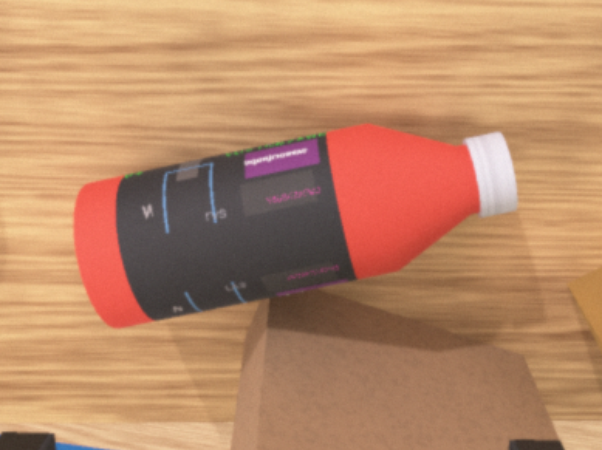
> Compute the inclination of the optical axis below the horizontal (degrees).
64 degrees
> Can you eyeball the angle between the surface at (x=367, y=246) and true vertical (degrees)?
81 degrees
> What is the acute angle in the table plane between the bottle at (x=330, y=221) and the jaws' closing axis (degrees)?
13 degrees
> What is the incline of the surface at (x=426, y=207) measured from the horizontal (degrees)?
27 degrees
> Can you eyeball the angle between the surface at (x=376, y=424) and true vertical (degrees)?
0 degrees
